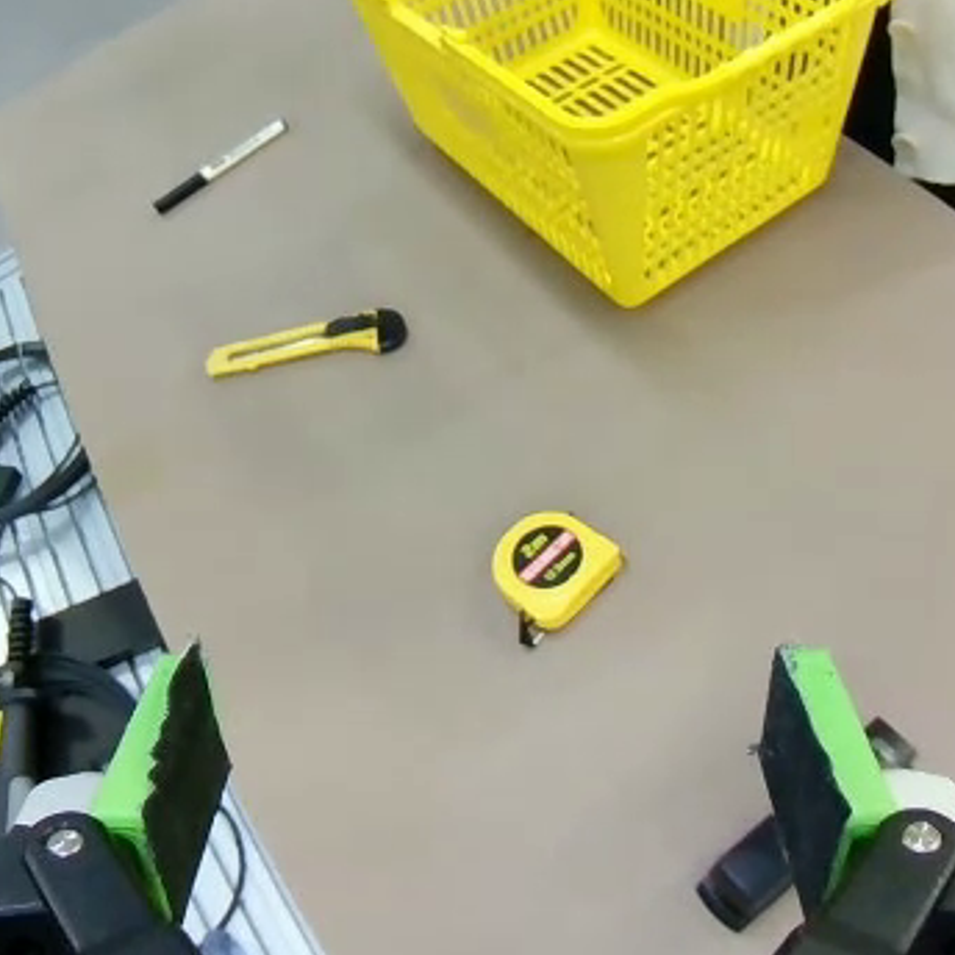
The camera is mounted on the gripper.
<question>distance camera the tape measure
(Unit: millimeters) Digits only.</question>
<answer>532</answer>
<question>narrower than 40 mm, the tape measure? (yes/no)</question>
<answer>no</answer>
